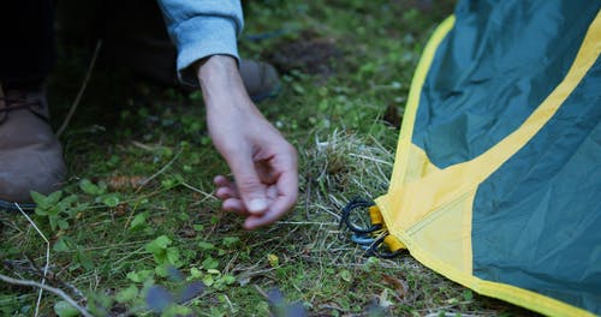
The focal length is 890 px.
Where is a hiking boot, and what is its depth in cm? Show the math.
Location: (260, 79)
Edge pixels: (243, 59), (273, 96)
Apparent size = √((273 - 243)² + (96 - 59)²) = 48 px
Actual size ≈ 7.7 cm
Distance = focal length · actual size / apparent size = 890 · 7.7 / 48 = 142.8 cm
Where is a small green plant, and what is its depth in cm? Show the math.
Location: (164, 255)
Edge pixels: (158, 238), (168, 274)
Apparent size = √((168 - 158)² + (274 - 238)²) = 37 px
Actual size ≈ 4.4 cm
Distance = focal length · actual size / apparent size = 890 · 4.4 / 37 = 105.8 cm
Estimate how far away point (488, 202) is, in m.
1.05
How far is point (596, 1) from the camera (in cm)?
118.0
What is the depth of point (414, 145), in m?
1.18
